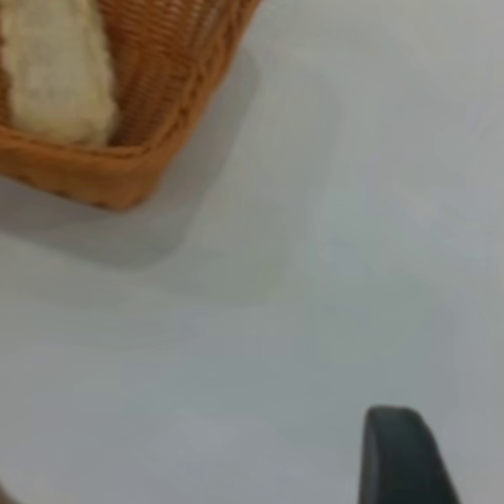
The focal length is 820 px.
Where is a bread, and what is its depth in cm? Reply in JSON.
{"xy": [56, 49], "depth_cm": 47.8}
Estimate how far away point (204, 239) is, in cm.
48.6
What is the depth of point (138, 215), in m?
0.490
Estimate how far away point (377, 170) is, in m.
0.524
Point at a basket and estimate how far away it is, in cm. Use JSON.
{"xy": [180, 106], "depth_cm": 41.6}
